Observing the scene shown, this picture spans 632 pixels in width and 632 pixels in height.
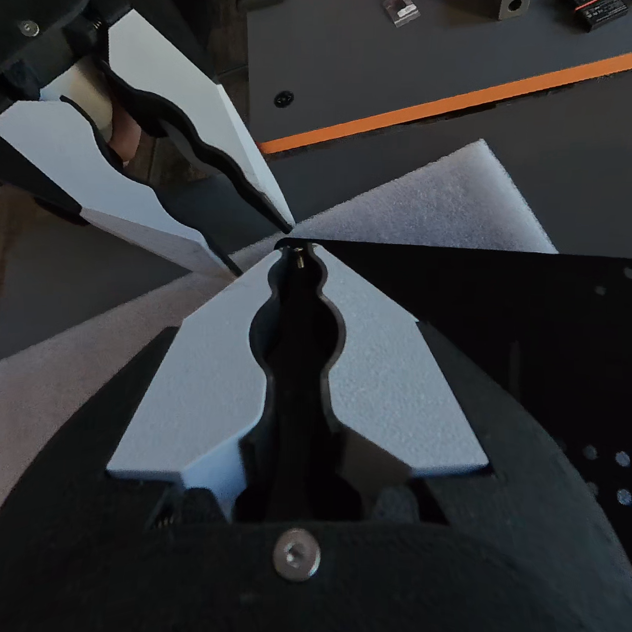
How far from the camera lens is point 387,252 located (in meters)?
0.151

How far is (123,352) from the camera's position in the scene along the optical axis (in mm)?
180

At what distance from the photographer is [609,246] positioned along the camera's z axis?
141mm

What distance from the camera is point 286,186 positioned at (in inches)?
7.13

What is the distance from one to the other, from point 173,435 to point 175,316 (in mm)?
116

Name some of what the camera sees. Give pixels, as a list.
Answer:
- small screw [301,262]

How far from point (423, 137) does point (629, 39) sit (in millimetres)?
584

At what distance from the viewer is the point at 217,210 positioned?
188mm

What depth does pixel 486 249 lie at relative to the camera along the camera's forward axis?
148mm

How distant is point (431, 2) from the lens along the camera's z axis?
0.596 metres

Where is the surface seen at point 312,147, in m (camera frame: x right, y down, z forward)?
(-0.009, -0.348, 0.766)

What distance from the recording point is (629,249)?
139 mm

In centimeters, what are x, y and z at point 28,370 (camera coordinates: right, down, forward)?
(-14.3, 2.6, 19.2)

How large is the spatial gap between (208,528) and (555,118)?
0.610 ft

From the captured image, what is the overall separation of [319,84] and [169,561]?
2.305 ft
